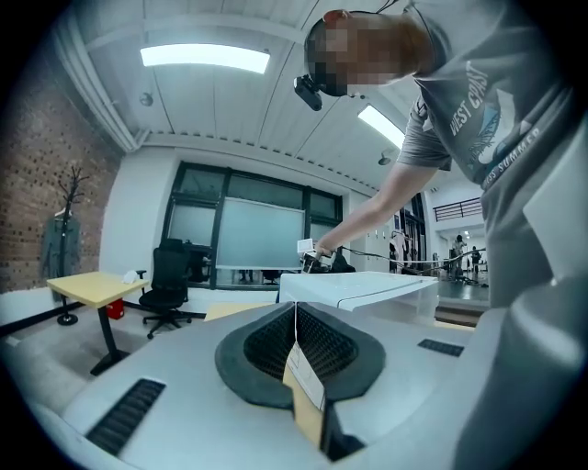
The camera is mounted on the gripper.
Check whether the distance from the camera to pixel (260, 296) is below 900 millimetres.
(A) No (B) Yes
A
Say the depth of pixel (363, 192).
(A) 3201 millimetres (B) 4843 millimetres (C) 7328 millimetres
A
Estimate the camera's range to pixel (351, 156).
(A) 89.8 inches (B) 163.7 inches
A
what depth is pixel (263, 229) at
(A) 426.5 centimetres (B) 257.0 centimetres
B
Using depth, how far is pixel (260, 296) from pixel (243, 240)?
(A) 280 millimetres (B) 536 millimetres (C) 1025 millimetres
C
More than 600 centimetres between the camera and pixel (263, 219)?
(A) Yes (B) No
B
